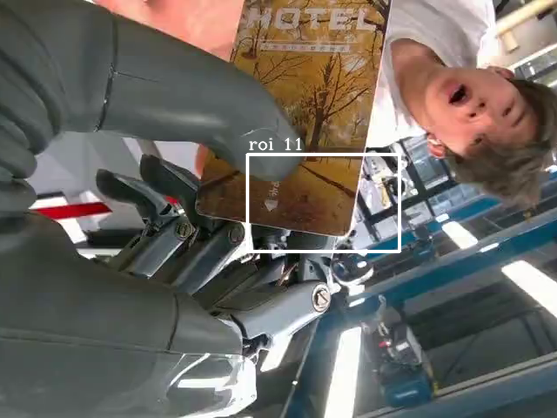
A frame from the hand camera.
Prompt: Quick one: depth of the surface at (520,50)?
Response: 2.46 m.

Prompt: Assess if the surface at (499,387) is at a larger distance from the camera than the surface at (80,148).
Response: Yes.

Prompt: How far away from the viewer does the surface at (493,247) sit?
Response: 3.25 m.

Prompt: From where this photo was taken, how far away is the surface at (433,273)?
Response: 3.39 m.

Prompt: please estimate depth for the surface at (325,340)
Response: 3.42 m.

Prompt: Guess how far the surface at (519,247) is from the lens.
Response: 3.24 m.

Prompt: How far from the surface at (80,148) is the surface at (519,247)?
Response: 3.46 m.

